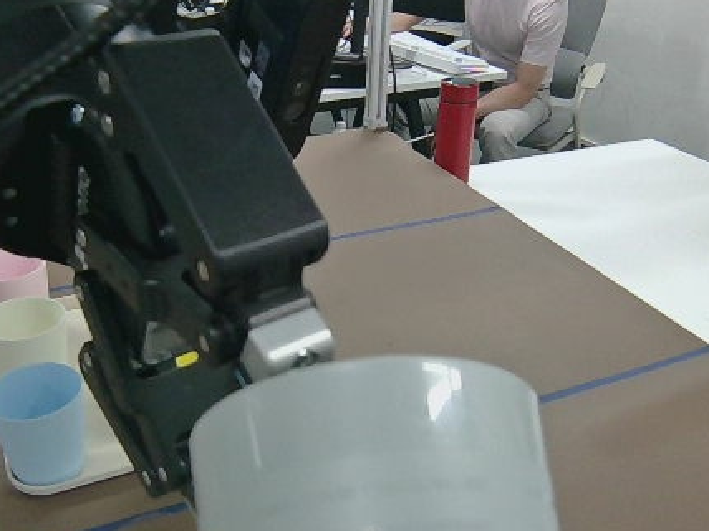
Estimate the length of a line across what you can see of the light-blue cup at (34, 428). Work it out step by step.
Actual size ≈ 9.8 cm
Edges: (30, 367), (38, 485)
Size in the image = √((38 - 30)² + (485 - 367)²) = 118 px
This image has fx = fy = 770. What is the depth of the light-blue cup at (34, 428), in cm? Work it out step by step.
Depth = focal length · actual size / size in the image = 770 · 9.8 / 118 = 63.9 cm
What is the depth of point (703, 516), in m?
0.620
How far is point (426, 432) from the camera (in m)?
0.143
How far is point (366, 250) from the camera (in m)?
1.019
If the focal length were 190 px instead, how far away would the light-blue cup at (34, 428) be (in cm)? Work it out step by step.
Depth = focal length · actual size / size in the image = 190 · 9.8 / 118 = 15.8 cm
